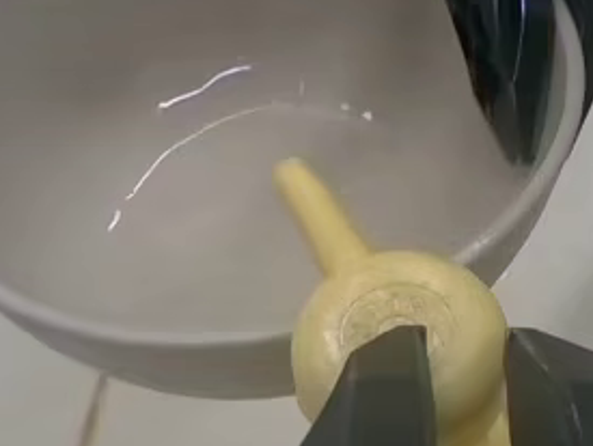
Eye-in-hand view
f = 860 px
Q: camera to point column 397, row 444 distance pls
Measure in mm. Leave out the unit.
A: 69
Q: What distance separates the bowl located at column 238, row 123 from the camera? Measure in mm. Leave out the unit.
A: 211
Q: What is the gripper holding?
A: A yellow object with a narrow tip
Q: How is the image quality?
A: The image is somewhat soft and blurry, with bright reflections on glossy surfaces.
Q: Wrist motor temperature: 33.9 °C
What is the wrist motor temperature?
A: The wrist motor temperature is 33.9 °C.
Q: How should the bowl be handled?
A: Grip it gently by the rim and keep it level so it doesn't tip or knock against anything.
